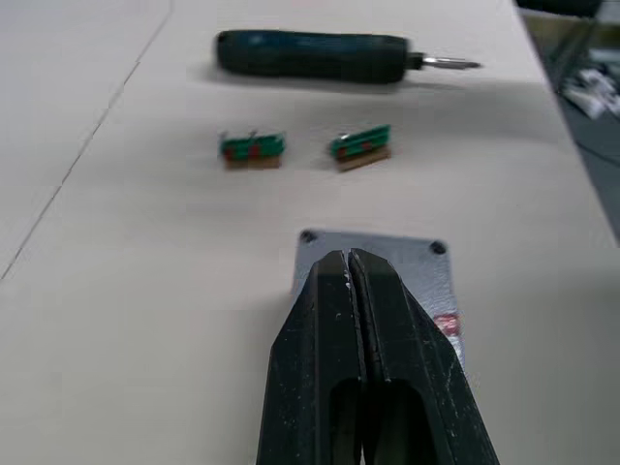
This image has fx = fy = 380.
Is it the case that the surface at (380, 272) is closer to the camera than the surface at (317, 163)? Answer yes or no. yes
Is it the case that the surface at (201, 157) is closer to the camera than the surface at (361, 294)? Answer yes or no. no
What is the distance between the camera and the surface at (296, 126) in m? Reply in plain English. The surface at (296, 126) sits about 0.303 m away.
